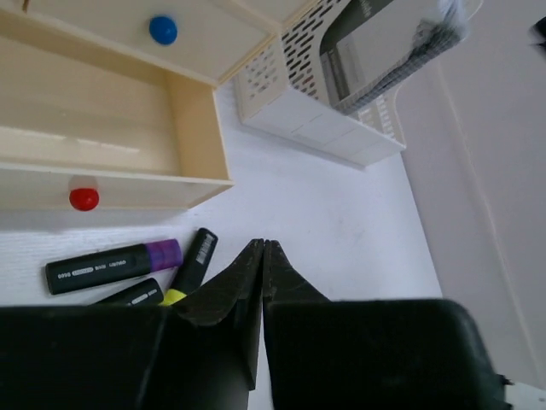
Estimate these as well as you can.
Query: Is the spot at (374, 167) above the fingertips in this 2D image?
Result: Yes.
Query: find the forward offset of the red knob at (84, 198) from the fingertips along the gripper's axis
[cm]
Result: 7.1
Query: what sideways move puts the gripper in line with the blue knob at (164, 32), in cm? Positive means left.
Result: 7.0
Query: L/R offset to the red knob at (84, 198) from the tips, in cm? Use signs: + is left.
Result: 12.8
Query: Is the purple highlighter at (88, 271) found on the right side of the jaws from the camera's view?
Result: No.
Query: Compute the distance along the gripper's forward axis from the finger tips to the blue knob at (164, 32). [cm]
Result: 15.7
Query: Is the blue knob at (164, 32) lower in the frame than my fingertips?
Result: No.
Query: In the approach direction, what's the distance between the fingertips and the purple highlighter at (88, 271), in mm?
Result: 39
